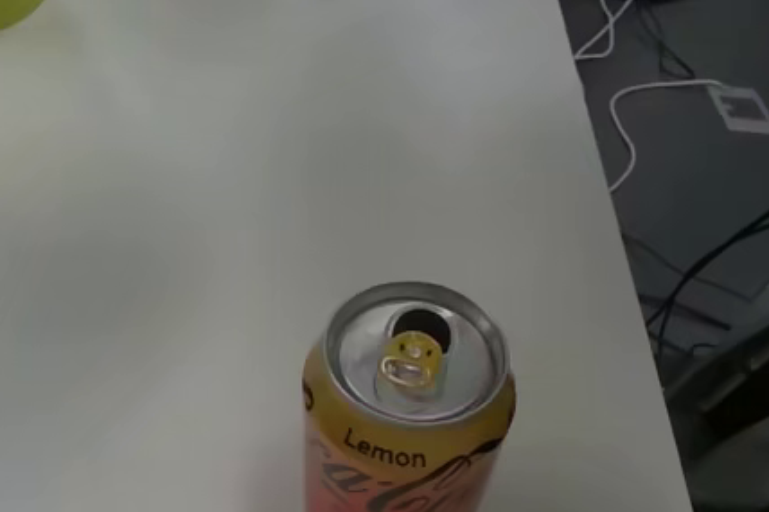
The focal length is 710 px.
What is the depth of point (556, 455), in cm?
33.5
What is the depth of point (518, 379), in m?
0.363
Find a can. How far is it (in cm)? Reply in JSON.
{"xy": [405, 414], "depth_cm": 19.6}
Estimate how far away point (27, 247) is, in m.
0.399
